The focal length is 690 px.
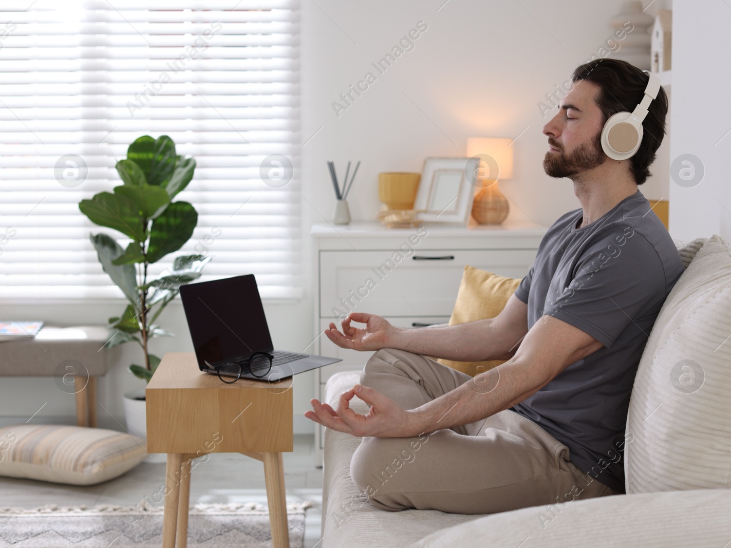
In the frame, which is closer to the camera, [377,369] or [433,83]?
[377,369]

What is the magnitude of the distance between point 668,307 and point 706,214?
606mm

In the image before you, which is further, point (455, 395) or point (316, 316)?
point (316, 316)

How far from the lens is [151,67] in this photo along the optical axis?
320 cm

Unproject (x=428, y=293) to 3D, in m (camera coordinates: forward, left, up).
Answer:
(2.94, -0.27, -0.08)

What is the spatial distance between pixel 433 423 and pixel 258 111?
2.25 meters

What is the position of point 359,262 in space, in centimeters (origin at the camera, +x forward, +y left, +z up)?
(290, 2, 5)

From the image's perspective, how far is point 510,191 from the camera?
3.35 m

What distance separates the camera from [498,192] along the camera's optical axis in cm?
316

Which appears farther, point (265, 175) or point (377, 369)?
point (265, 175)

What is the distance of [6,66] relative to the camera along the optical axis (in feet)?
10.5

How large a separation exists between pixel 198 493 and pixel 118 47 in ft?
6.60

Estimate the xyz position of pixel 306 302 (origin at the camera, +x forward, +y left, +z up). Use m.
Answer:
(3.34, 0.28, -0.14)

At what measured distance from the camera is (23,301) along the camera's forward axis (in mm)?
3293

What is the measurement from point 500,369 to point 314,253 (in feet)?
5.29

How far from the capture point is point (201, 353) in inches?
66.5

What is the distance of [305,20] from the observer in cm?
321

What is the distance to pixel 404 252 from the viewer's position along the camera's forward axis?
2909mm

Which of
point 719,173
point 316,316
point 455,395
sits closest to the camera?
point 455,395

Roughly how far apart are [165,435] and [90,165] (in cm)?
202

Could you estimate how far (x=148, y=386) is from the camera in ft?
5.30

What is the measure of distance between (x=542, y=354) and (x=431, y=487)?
337mm

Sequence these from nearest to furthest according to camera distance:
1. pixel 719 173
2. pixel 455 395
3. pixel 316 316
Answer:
pixel 455 395 < pixel 719 173 < pixel 316 316
